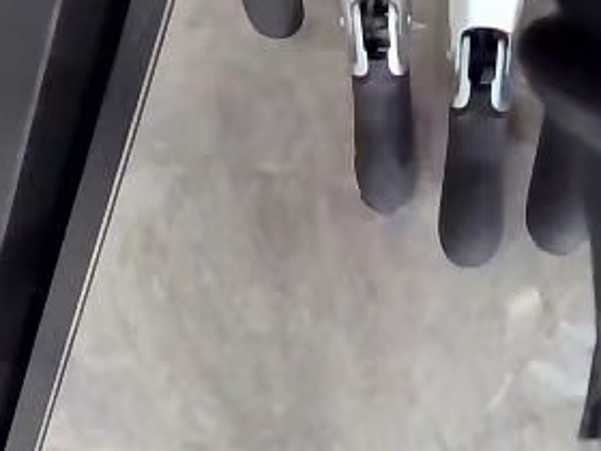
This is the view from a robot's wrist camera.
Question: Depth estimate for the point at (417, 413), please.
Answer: The depth of the point at (417, 413) is 13.7 centimeters.

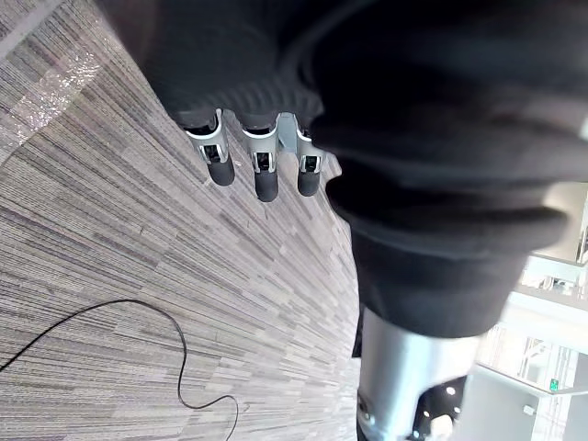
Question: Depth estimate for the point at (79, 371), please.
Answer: The depth of the point at (79, 371) is 63.1 centimeters.

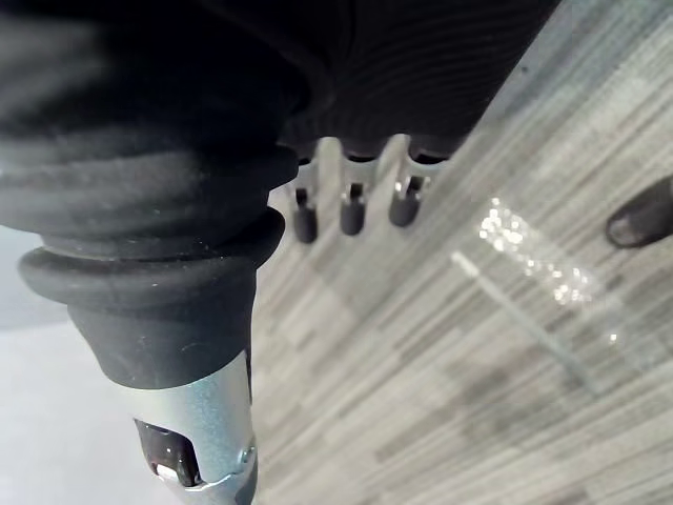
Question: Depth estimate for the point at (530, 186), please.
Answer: The depth of the point at (530, 186) is 47.7 centimeters.

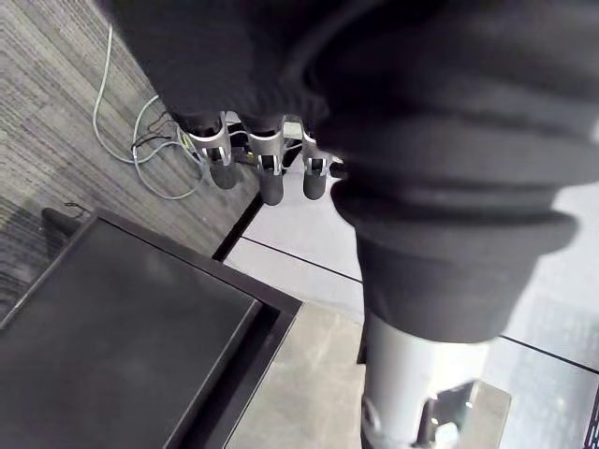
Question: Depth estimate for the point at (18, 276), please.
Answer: The depth of the point at (18, 276) is 54.5 centimeters.

